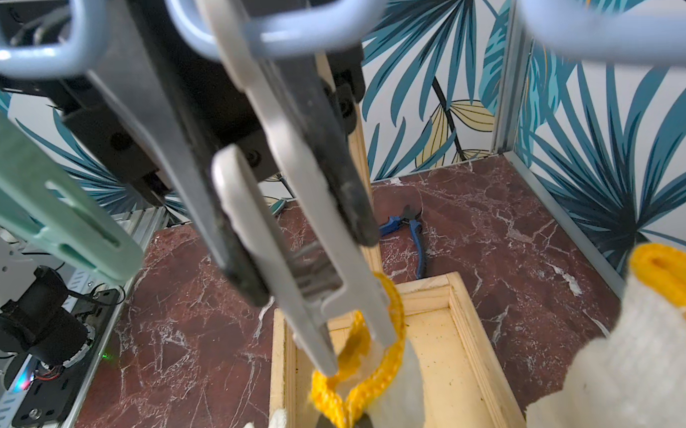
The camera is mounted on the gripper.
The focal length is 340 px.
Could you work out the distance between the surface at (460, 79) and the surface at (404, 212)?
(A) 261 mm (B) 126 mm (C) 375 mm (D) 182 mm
A
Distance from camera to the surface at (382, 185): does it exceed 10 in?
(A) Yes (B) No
A
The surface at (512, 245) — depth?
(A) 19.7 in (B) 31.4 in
A
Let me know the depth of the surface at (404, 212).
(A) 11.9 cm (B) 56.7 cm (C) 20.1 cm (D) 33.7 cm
B
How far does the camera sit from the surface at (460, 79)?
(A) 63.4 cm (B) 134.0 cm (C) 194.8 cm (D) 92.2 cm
A
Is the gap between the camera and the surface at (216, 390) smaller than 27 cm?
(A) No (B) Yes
A
